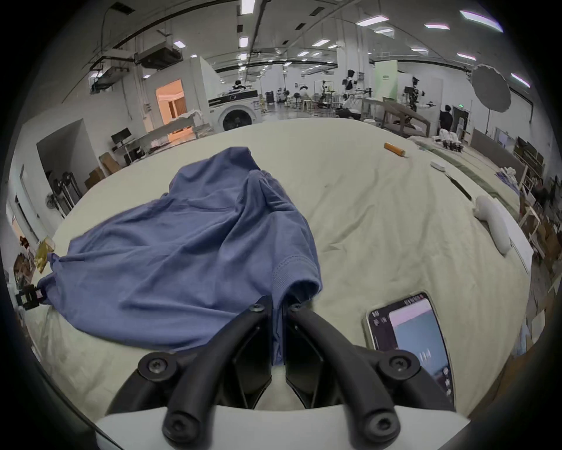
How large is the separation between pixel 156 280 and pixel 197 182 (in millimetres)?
221

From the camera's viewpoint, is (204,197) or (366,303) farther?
(204,197)

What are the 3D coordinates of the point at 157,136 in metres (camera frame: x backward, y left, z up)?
(-1.448, 1.485, 1.066)

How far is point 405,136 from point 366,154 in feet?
5.641

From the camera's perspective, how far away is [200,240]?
0.141 meters

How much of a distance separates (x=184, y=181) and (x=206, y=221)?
12.9 centimetres

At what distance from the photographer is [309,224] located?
0.205 metres

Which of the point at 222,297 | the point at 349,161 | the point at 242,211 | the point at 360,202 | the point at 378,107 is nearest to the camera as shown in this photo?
the point at 222,297

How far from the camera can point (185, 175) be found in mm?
287

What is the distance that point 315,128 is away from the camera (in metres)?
0.625

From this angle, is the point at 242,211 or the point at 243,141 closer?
the point at 242,211

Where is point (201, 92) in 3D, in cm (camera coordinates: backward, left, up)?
(-448.4, 299.9, 501.9)

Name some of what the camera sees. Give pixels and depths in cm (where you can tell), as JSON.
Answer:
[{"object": "phone", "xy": [411, 334]}, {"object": "orange tube", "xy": [394, 148], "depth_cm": 38.9}, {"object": "shirt", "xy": [169, 242], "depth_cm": 14.9}]

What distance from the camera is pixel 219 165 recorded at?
11.81 inches

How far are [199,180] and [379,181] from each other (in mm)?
339

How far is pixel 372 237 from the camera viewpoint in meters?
0.179

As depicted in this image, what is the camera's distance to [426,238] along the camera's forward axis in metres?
0.164

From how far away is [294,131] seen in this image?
0.582m
